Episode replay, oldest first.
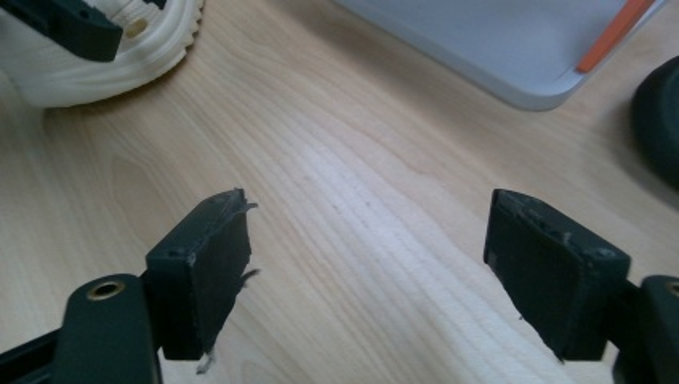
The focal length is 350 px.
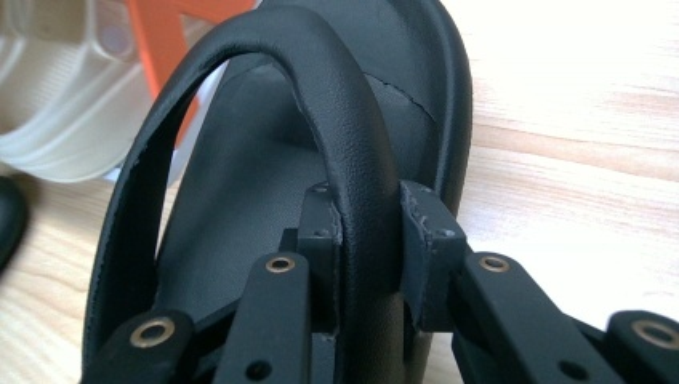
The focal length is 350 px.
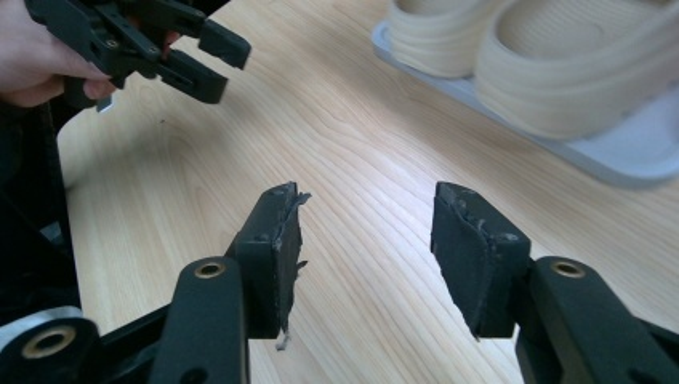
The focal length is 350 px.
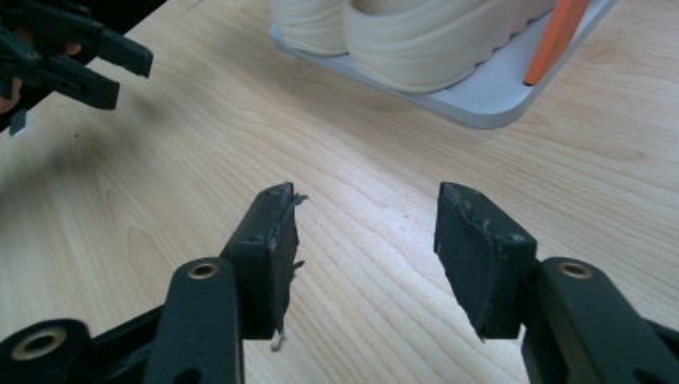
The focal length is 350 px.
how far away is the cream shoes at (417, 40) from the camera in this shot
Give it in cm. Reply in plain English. Somewhere near 18.8 cm.
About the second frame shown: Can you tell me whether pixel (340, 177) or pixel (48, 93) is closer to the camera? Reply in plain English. Pixel (340, 177), I think.
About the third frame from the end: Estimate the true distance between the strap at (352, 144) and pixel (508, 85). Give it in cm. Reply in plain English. Straight line: 16.2 cm.
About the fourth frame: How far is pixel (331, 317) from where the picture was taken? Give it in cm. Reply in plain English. Pixel (331, 317) sits about 17.7 cm away.
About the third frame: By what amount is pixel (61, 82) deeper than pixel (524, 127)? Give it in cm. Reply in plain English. Around 7.3 cm, I think.
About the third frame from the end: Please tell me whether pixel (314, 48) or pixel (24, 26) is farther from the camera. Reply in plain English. Pixel (24, 26).
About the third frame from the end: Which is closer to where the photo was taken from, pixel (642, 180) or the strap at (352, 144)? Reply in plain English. The strap at (352, 144) is closer.
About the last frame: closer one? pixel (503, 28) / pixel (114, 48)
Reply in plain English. Going with pixel (503, 28).
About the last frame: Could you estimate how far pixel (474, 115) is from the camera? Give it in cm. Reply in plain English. Approximately 20.1 cm.
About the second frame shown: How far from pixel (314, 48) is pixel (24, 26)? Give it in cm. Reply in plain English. 26.4 cm or so.
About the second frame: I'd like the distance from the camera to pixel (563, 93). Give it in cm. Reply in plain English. Pixel (563, 93) sits about 19.4 cm away.
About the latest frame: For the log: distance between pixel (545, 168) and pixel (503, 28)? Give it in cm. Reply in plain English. 8.9 cm or so.
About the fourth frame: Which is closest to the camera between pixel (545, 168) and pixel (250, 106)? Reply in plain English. The nearer one is pixel (545, 168).
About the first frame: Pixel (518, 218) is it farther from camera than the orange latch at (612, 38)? No
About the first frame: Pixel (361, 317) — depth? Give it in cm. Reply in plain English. The depth is 16.0 cm.
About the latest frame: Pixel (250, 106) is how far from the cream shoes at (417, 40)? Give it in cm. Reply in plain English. Approximately 15.6 cm.
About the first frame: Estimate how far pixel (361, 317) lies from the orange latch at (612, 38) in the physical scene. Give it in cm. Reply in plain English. Straight line: 19.2 cm.
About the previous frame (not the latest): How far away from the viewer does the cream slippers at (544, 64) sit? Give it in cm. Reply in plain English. Somewhere near 17.0 cm.
